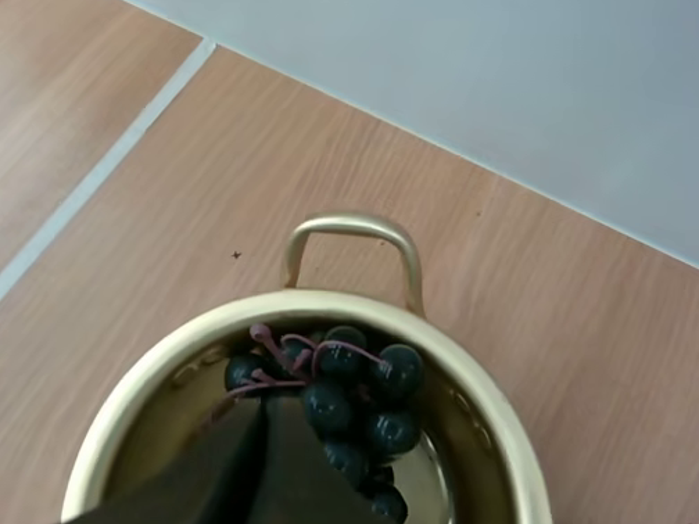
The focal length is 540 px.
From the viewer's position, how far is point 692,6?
17.2 centimetres

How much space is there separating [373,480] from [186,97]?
0.26 m

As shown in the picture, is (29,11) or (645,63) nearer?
(645,63)

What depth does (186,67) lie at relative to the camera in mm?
349

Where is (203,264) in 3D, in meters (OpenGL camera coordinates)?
(-0.080, -0.001, -0.293)

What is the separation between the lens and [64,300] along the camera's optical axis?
0.29 m

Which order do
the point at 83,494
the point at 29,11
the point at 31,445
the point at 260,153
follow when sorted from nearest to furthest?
the point at 83,494 → the point at 31,445 → the point at 260,153 → the point at 29,11

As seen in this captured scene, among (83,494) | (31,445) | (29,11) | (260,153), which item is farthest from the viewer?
(29,11)

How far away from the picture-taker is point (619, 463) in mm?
243

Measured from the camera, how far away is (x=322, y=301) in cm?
20.2

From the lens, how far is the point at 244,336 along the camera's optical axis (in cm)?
20.7

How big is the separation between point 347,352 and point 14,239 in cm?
22.8

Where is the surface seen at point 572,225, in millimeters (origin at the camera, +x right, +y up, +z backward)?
(119, 20, -291)

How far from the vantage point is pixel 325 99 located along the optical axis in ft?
1.09

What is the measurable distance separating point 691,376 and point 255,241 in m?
0.23

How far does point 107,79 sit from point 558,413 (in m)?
0.33

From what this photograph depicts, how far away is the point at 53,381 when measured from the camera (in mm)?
270

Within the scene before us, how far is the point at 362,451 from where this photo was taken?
0.628ft

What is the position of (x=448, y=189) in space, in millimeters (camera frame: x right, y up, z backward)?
(55, 41, -304)

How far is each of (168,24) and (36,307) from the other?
20.8 centimetres

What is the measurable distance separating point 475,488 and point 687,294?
0.16m

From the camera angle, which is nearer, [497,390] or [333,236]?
[497,390]

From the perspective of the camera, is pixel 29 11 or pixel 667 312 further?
pixel 29 11
